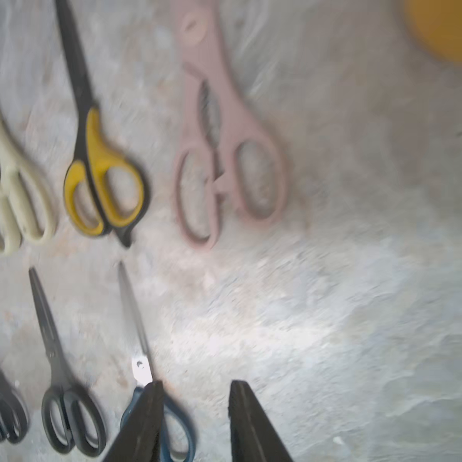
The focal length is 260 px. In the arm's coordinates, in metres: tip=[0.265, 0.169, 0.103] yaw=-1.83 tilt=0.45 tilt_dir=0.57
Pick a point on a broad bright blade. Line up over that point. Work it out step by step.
Broad bright blade: at (134, 324)
Going straight down, the gripper lands at: (245, 293)
Gap right in the picture ≈ -0.092 m
Gap up in the picture ≈ -0.038 m
Picture right, in the arm's axes = (cos(yaw), sin(yaw)) = (cos(-1.83), sin(-1.83)) = (-0.256, -0.967)
Picture up, in the arm's axes = (-sin(yaw), cos(yaw)) = (0.967, -0.256)
Move = gap right × picture right + gap up × picture up = -0.092 × (-0.256, -0.967) + (-0.038) × (0.967, -0.256) = (-0.013, 0.099) m
Goal = tip + move = (0.265, 0.169) + (-0.013, 0.099) = (0.252, 0.268) m
Distance to move = √((-0.013)² + 0.099²) = 0.100 m
Lined up before the move (within 0.02 m)? 0.100 ≥ 0.02, so no
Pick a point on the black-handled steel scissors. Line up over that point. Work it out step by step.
Black-handled steel scissors: at (67, 393)
Going straight down, the gripper lands at: (245, 293)
Gap right in the picture ≈ -0.169 m
Gap up in the picture ≈ -0.116 m
Picture right, in the arm's axes = (cos(yaw), sin(yaw)) = (cos(-1.83), sin(-1.83)) = (-0.256, -0.967)
Picture up, in the arm's axes = (-sin(yaw), cos(yaw)) = (0.967, -0.256)
Move = gap right × picture right + gap up × picture up = -0.169 × (-0.256, -0.967) + (-0.116) × (0.967, -0.256) = (-0.069, 0.193) m
Goal = tip + move = (0.265, 0.169) + (-0.069, 0.193) = (0.196, 0.362) m
Distance to move = √((-0.069)² + 0.193²) = 0.205 m
Lined up before the move (within 0.02 m)? 0.205 ≥ 0.02, so no
